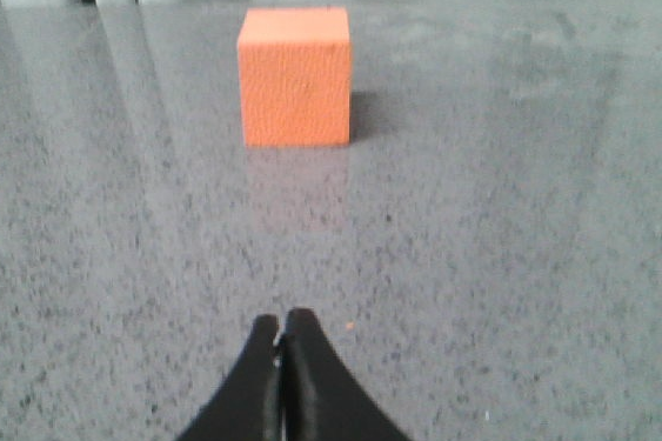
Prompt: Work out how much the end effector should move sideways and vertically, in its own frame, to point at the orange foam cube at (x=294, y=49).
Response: Right: 0.2 cm and up: 3.7 cm.

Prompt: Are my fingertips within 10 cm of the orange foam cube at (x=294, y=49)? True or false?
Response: False.

